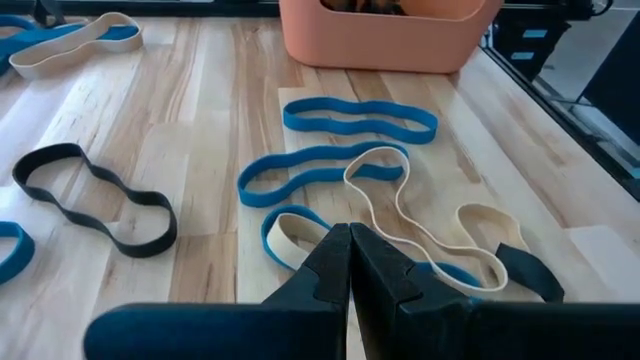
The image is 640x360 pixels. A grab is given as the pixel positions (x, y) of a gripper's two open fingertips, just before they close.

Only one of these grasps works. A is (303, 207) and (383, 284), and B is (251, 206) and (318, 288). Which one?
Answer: B

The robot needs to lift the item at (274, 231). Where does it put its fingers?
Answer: [[254, 258], [328, 212]]

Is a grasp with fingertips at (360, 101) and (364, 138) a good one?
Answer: Yes

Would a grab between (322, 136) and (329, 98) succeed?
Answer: Yes

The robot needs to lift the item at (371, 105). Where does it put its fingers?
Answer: [[348, 97], [357, 142]]

